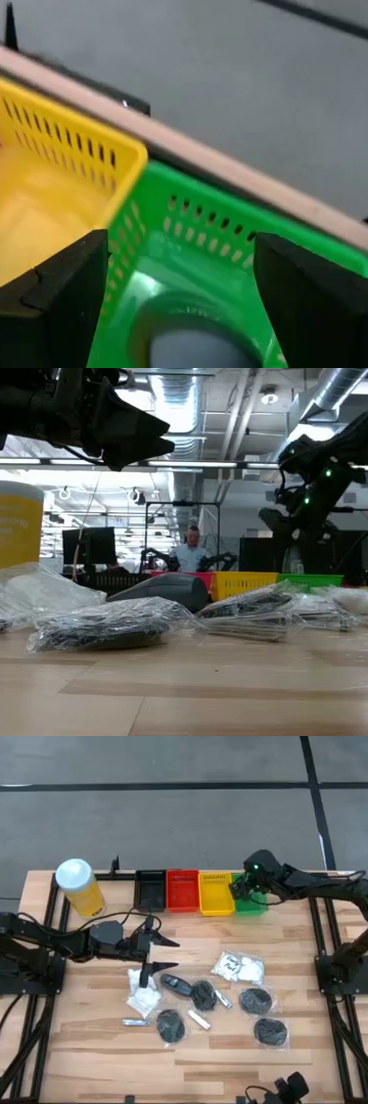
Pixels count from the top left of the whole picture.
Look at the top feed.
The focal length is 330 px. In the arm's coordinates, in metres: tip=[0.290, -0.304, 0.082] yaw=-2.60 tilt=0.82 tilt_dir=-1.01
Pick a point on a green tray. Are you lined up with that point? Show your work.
Green tray: at (231, 254)
Going straight down, the gripper lands at: (171, 288)
Error right in the image ≈ 0.033 m
Error up in the image ≈ 0.015 m
Image right, in the arm's axes = (cos(yaw), sin(yaw)) = (cos(-2.60), sin(-2.60)) = (-0.857, -0.516)
Image up, in the arm's axes = (-sin(yaw), cos(yaw)) = (0.516, -0.857)
Move = error right × image right + error up × image up = 0.033 × (-0.857, -0.516) + 0.015 × (0.516, -0.857) = (-0.021, -0.030) m
New position = tip + move = (0.290, -0.304) + (-0.021, -0.030) = (0.269, -0.334) m
Length of the move = √((-0.021)² + (-0.030)²) = 0.037 m
Lined up (within 0.02 m)? 0.037 ≥ 0.02, so no
